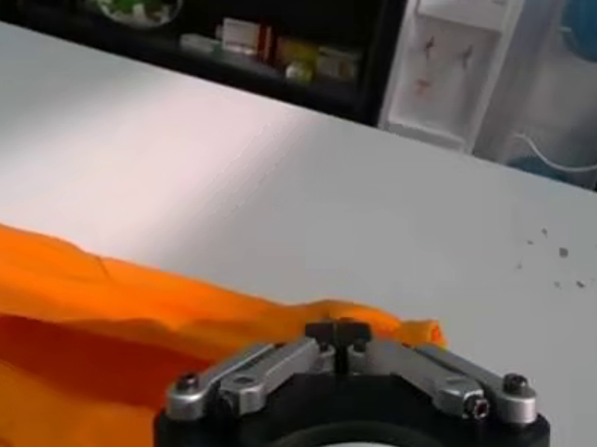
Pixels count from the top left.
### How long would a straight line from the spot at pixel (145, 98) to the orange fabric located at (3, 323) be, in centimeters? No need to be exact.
It comes to 35 cm.

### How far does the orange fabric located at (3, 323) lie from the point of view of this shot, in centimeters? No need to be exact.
The orange fabric located at (3, 323) sits about 28 cm away.

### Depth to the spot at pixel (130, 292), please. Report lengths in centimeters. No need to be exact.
Approximately 30 cm.

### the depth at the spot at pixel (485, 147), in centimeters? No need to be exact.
Looks like 168 cm.

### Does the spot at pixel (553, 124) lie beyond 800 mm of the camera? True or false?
true

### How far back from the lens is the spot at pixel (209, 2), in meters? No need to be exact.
The spot at pixel (209, 2) sits about 1.90 m away.

